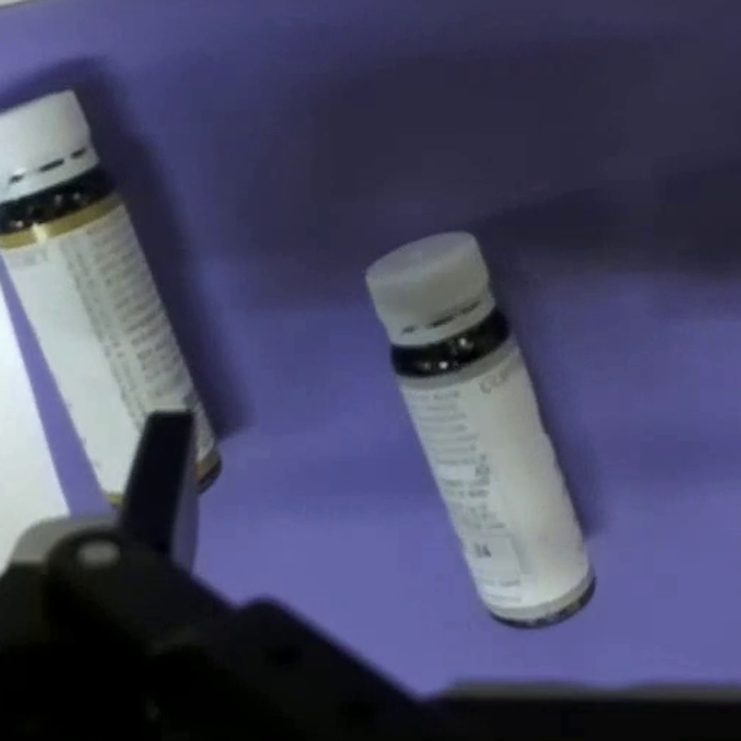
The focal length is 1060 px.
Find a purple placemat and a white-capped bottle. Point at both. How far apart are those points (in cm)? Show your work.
Purple placemat: at (340, 84), depth: about 19.8 cm
White-capped bottle: at (489, 434), depth: about 19.7 cm
Offset across the image: about 7.1 cm
Depth offset = 19.8 - 19.7 = 0.1 cm
Distance = sqrt(offset across the image^2 + depth offset^2) = sqrt(7.1^2 + 0.1^2) = 7.1 cm
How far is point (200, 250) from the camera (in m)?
0.21
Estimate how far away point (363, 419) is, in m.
0.22
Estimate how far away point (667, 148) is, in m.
0.20
